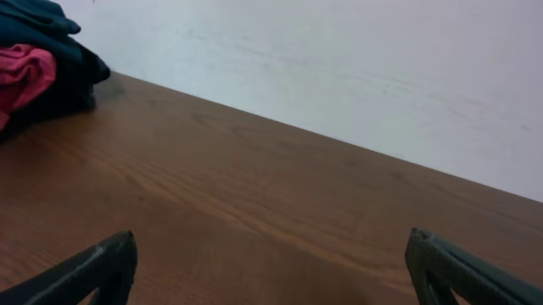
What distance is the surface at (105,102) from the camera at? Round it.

56 centimeters

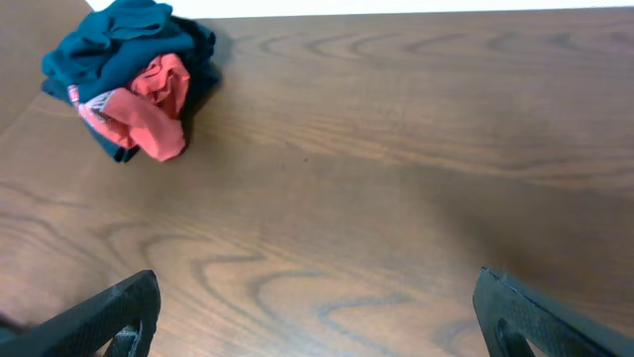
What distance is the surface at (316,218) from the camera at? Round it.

45 centimeters

